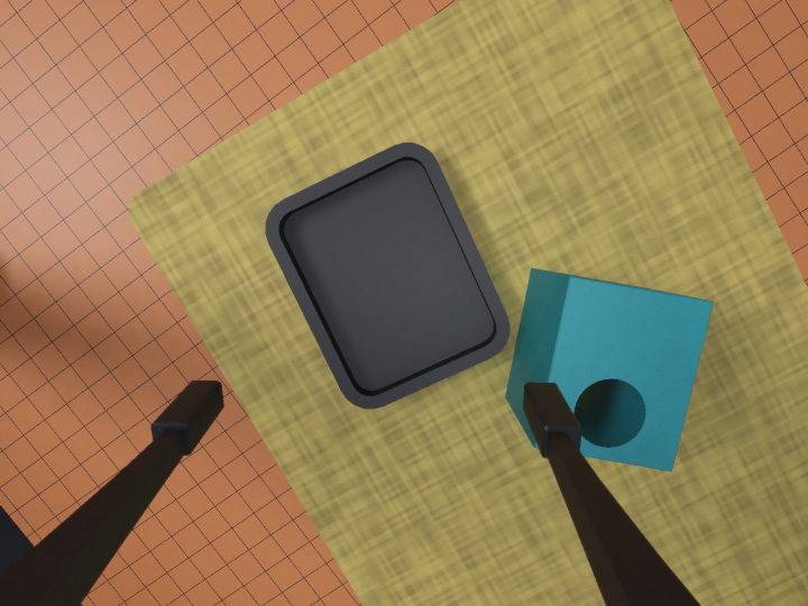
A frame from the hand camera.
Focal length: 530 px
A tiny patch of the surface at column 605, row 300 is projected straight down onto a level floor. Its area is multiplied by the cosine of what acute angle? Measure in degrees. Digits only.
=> 0
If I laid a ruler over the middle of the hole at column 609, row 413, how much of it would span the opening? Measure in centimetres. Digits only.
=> 3
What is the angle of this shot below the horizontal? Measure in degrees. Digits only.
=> 83
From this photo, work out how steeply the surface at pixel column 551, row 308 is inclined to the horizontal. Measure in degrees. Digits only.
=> 90
